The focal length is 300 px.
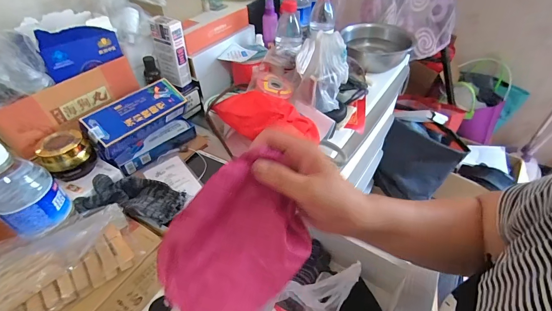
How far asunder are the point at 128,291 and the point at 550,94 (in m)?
2.31

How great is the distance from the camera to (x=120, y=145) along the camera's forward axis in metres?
0.46

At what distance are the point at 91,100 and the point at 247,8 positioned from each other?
0.40 meters

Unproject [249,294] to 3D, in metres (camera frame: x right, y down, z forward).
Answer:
(-0.023, 0.116, 0.249)

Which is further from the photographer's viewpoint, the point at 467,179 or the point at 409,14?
the point at 467,179

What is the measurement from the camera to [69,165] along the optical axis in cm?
41.6

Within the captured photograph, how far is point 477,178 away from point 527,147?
1.535 feet

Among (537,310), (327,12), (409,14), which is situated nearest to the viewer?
(537,310)

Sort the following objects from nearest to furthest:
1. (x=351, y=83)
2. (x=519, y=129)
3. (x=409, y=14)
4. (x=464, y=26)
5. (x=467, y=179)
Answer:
(x=351, y=83) < (x=409, y=14) < (x=467, y=179) < (x=464, y=26) < (x=519, y=129)

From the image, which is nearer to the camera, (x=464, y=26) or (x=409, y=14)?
(x=409, y=14)

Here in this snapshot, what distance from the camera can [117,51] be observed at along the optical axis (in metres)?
0.48

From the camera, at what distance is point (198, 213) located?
0.820 ft

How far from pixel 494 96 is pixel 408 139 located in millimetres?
734

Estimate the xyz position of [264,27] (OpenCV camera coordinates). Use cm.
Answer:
(-2.6, -29.9, 69.2)

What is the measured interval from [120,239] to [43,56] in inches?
10.84

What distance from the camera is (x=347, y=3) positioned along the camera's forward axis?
0.84 metres

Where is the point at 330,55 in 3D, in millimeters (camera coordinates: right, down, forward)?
(105, -194, 574)

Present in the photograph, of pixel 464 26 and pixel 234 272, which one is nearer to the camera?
pixel 234 272

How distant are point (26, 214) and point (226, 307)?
25.0 centimetres

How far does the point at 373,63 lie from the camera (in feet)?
2.55

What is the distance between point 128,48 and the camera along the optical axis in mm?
539

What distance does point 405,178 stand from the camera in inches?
47.90

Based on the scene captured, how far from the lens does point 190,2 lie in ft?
2.01
